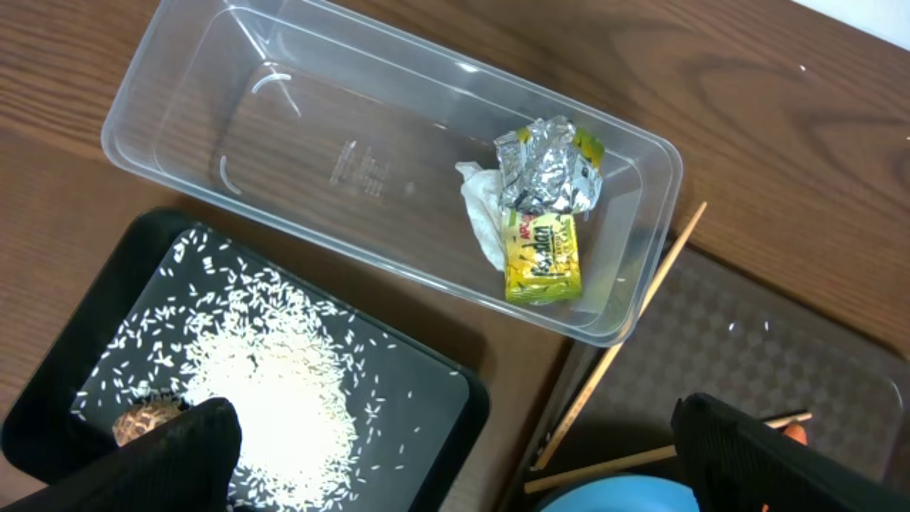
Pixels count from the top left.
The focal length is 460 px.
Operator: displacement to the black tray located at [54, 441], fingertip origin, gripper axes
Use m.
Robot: left 0.276 m / down 0.179 m / forward 0.154 m
